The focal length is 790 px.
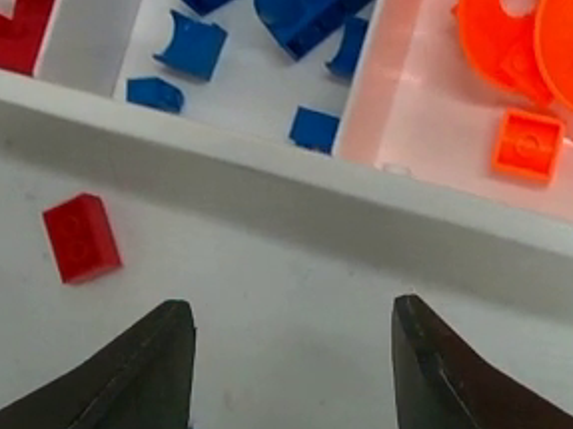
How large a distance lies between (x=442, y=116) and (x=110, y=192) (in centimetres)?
10.5

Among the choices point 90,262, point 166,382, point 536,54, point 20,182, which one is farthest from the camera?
point 20,182

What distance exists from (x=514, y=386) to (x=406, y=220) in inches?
4.91

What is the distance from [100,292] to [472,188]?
0.385ft

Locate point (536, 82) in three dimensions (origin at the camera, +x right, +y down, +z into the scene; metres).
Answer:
(0.062, -0.033, 0.194)

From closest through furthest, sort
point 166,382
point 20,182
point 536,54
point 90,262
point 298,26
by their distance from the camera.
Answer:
1. point 166,382
2. point 536,54
3. point 298,26
4. point 90,262
5. point 20,182

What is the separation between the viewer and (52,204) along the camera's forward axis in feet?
0.84

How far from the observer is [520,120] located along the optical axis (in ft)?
0.66

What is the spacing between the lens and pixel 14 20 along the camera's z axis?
9.91 inches

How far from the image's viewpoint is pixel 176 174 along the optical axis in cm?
24.3

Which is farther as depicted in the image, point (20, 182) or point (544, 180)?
point (20, 182)

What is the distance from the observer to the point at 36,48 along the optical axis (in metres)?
0.24

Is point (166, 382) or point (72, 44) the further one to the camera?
point (72, 44)

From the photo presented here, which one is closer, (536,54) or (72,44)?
(536,54)

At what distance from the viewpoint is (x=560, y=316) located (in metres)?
0.20

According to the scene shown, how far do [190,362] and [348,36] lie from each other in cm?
11.0

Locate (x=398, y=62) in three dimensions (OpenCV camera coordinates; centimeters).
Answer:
(3.0, -4.1, 21.1)

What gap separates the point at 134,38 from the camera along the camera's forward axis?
246 mm

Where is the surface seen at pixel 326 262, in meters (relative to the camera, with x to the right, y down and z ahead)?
(0.012, 0.014, 0.225)

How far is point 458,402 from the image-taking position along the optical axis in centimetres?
9.1

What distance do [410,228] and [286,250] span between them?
1.44 inches

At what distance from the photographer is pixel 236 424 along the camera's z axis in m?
0.23

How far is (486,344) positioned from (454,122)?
2.37 inches
